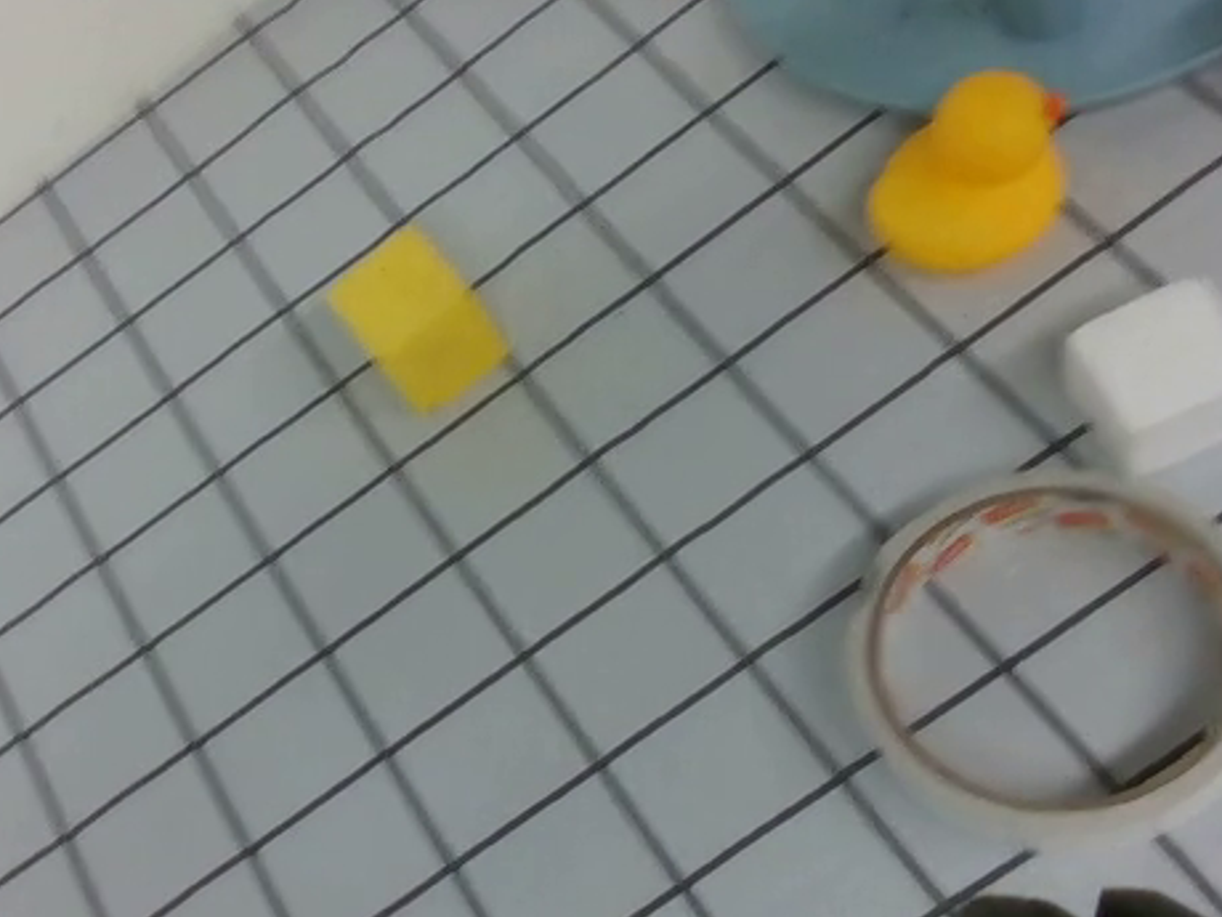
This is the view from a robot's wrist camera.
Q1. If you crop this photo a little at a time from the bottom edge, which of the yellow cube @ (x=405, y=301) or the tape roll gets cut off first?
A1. the tape roll

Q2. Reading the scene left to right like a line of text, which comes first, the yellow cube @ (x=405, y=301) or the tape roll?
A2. the yellow cube

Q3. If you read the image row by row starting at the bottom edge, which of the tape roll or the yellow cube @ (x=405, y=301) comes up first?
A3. the tape roll

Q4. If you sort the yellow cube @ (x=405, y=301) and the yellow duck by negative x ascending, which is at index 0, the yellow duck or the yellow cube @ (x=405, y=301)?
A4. the yellow duck

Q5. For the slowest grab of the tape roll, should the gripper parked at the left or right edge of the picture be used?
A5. left

